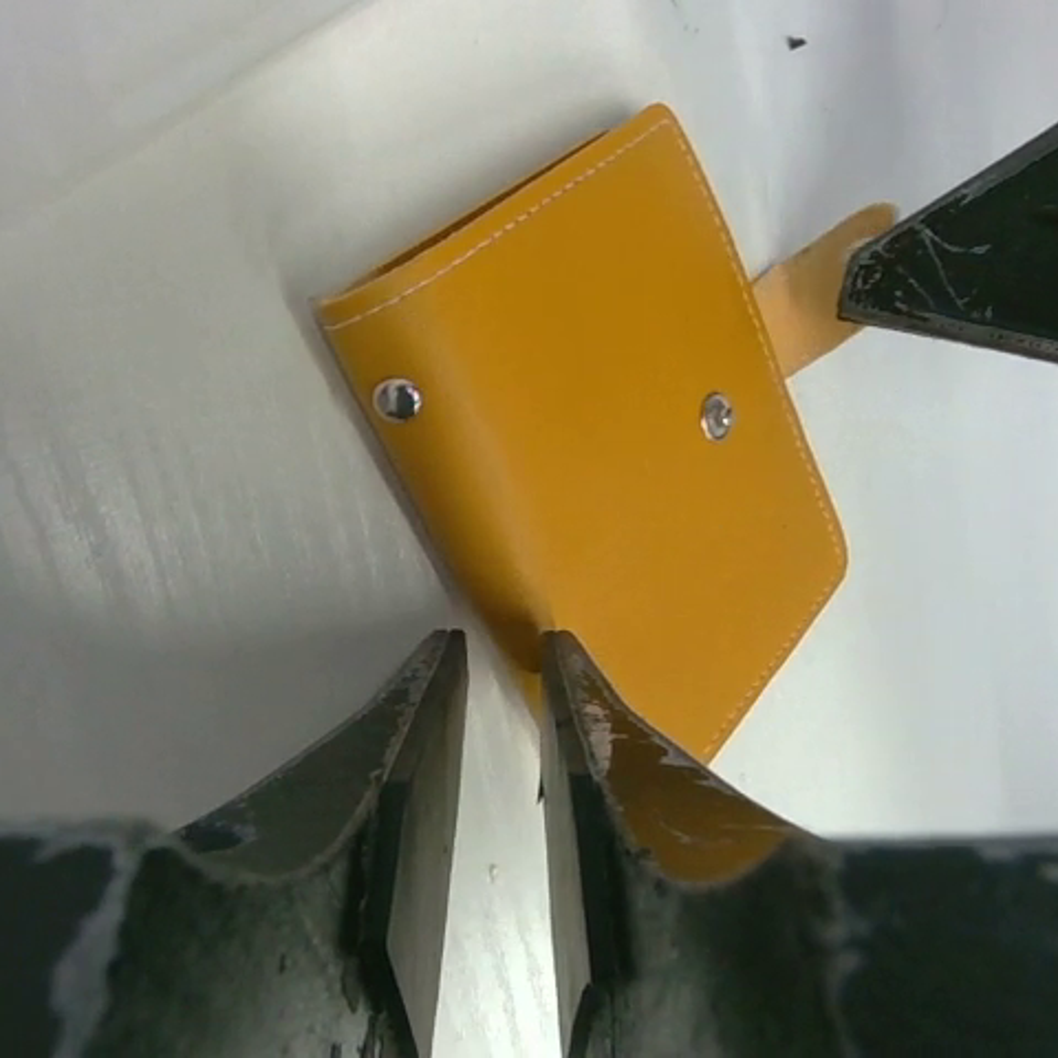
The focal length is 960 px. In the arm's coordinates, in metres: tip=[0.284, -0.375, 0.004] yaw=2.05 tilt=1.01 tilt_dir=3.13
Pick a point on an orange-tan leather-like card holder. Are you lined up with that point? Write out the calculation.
Orange-tan leather-like card holder: at (549, 347)
Where the gripper would land if lowered vertically: (492, 650)
Error right in the picture ≈ 0.005 m
Error up in the picture ≈ 0.046 m
Picture right, in the arm's axes = (cos(yaw), sin(yaw)) = (cos(2.05), sin(2.05)) = (-0.461, 0.887)
Picture up, in the arm's axes = (-sin(yaw), cos(yaw)) = (-0.887, -0.461)
Move = error right × picture right + error up × picture up = 0.005 × (-0.461, 0.887) + 0.046 × (-0.887, -0.461) = (-0.043, -0.017) m
New position = tip + move = (0.284, -0.375) + (-0.043, -0.017) = (0.241, -0.392) m
Length of the move = √((-0.043)² + (-0.017)²) = 0.046 m
Lined up (within 0.02 m)? 0.046 ≥ 0.02, so no
